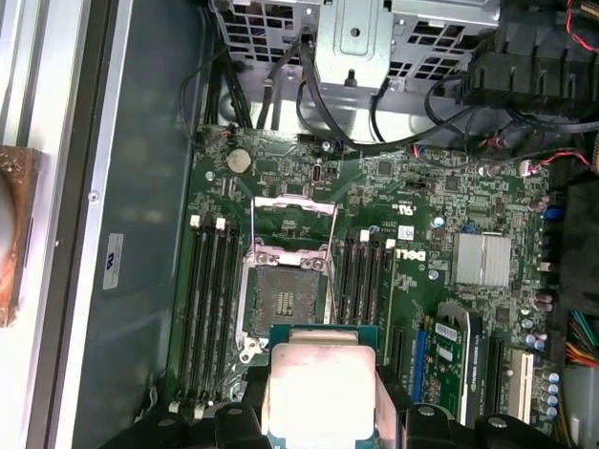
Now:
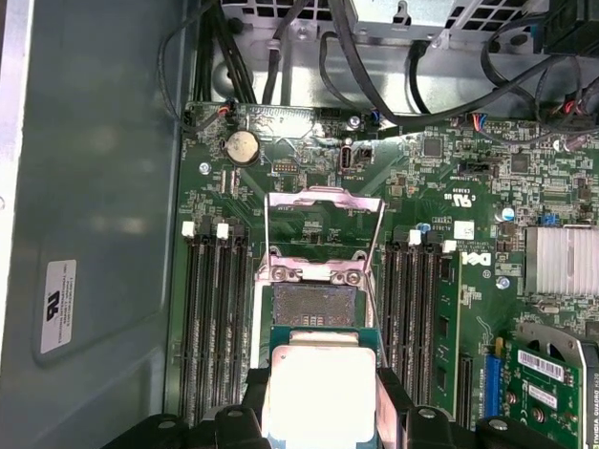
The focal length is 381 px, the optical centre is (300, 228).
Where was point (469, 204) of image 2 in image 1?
[411, 213]
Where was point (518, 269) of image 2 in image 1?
[446, 265]
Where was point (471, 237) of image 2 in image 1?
[411, 238]
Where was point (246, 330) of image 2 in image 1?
[234, 300]
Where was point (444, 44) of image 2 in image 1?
[401, 88]
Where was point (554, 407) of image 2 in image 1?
[450, 360]
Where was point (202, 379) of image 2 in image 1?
[199, 336]
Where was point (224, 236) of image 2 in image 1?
[222, 228]
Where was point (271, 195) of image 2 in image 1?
[256, 198]
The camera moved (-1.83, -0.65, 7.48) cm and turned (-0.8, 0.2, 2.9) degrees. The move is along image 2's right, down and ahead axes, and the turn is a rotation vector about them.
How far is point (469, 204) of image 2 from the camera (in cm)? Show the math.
Same point in image 1: (411, 213)
Lens distortion: small
Corrected for the turn = (411, 213) rotated by (0.8, -0.2, -2.9) degrees = (409, 202)
Shift in x = 409 − 469 = -60 px
Pixels from centre = 409 − 300 = 109 px
Depth = (focal length × move right − pixels from centre × move ahead) ÷ shift = (381 × (-1.83) − 109 × 7.48) ÷ (-60) = (-697.23 − 815.32) ÷ (-60) = -1512.55 ÷ (-60) = 25.2 cm
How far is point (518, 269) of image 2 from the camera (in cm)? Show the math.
Same point in image 1: (446, 265)
Lens distortion: small
Corrected for the turn = (446, 265) rotated by (0.8, -0.2, -2.9) degrees = (446, 252)
Shift in x = 446 − 518 = -72 px
Pixels from centre = 446 − 300 = 146 px
Depth = (focal length × move right − pixels from centre × move ahead) ÷ shift = (381 × (-1.83) − 146 × 7.48) ÷ (-72) = (-697.23 − 1092.08) ÷ (-72) = -1789.31 ÷ (-72) = 24.9 cm
